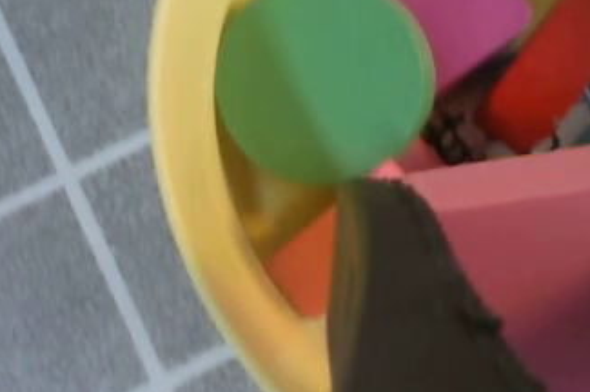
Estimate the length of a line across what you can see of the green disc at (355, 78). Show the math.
Physical size ≈ 3.3 cm
Endpoints: (216, 78), (432, 78)
Apparent size = 432 - 216 = 216 px
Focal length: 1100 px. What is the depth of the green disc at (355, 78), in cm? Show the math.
Distance = focal length * physical size / apparent size = 1100 * 3.3 / 216 = 16.8 cm
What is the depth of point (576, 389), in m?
0.117
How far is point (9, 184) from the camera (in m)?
0.191
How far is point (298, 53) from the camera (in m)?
0.168
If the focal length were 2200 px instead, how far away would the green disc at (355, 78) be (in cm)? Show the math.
Distance = focal length * physical size / apparent size = 2200 * 3.3 / 216 = 33.6 cm
